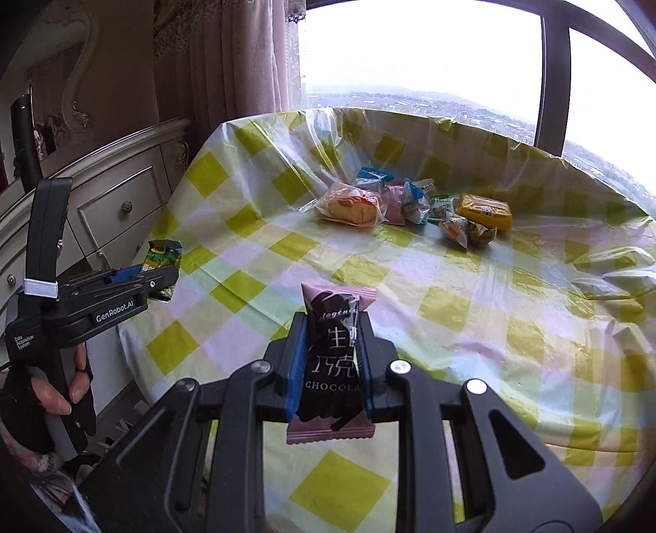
**Question:** Of the surface at (204, 342) and the surface at (353, 383), is the latter farther from the camera?
**Answer:** no

**Question:** Of the surface at (474, 218) and the surface at (536, 271), is the latter farther from the camera?
**Answer:** no

**Question:** Of the surface at (270, 80) and the surface at (277, 353), is the latter farther from the camera?
**Answer:** no

